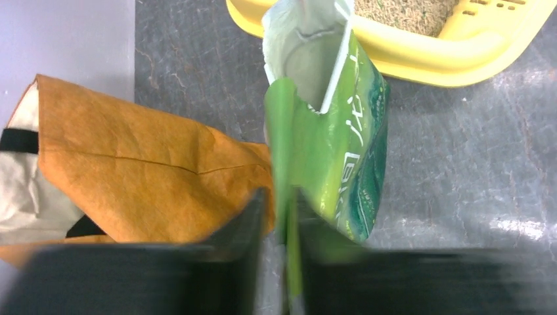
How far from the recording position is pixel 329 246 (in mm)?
77

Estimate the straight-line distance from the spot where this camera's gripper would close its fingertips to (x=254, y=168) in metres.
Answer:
0.265

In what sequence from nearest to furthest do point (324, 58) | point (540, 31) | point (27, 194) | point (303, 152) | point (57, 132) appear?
point (303, 152), point (324, 58), point (57, 132), point (540, 31), point (27, 194)

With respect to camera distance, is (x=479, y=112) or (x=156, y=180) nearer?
(x=156, y=180)

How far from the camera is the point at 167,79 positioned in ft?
1.779

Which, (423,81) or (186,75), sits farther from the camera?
(186,75)

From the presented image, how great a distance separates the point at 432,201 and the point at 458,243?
5.9 cm

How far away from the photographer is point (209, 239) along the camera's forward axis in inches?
3.26

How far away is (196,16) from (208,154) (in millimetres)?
277

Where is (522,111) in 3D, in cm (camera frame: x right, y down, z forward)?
(28.3, -5.5, 33.2)

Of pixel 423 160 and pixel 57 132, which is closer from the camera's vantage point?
pixel 57 132

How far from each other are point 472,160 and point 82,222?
495 mm

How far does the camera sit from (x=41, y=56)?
440 millimetres

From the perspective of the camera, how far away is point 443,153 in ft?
1.196

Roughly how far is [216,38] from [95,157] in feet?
1.018

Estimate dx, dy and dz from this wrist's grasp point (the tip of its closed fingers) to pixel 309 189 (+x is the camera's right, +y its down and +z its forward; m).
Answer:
(0.016, -0.002, 0.003)

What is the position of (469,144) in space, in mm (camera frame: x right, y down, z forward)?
(234, -18, 353)

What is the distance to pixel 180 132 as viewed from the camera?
15.20 inches

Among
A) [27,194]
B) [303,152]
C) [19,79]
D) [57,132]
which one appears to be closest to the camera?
[303,152]

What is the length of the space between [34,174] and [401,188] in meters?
0.495

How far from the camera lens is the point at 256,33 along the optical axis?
1.212ft

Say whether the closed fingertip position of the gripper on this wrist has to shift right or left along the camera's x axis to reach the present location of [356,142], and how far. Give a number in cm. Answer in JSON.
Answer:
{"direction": "right", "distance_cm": 5.5}

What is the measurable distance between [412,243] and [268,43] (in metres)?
0.327

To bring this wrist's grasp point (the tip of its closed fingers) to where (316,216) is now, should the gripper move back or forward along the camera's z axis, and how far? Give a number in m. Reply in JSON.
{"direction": "back", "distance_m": 0.046}

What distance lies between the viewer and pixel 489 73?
27.5 centimetres

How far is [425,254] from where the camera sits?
0.111 feet

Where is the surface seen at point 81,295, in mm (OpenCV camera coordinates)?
(-22, 15, 30)
